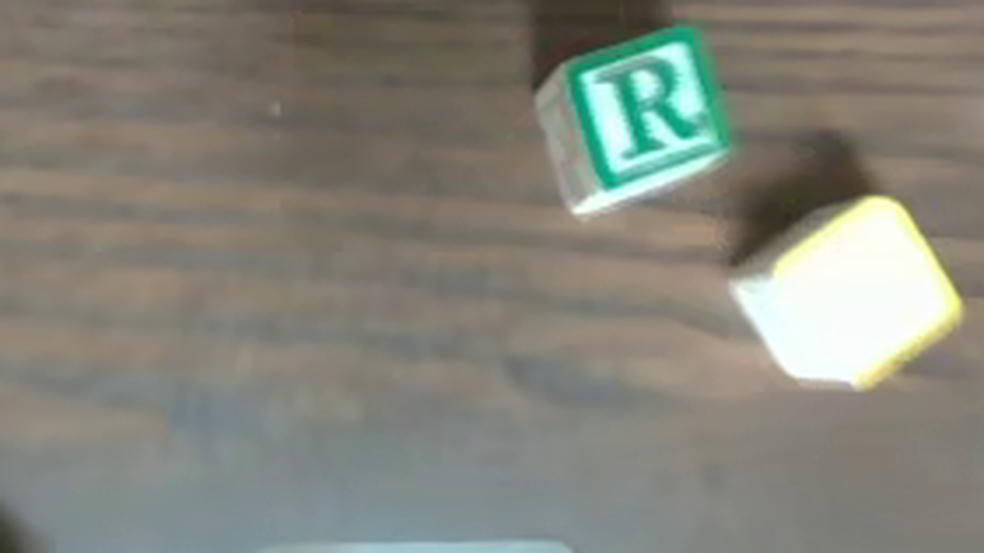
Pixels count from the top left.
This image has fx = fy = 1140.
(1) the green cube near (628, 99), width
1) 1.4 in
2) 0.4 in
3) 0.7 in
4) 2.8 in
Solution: 1) 1.4 in
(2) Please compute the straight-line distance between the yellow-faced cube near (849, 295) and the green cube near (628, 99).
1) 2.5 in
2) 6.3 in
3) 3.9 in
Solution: 1) 2.5 in
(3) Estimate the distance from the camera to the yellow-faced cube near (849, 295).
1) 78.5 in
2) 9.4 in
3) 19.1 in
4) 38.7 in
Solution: 2) 9.4 in
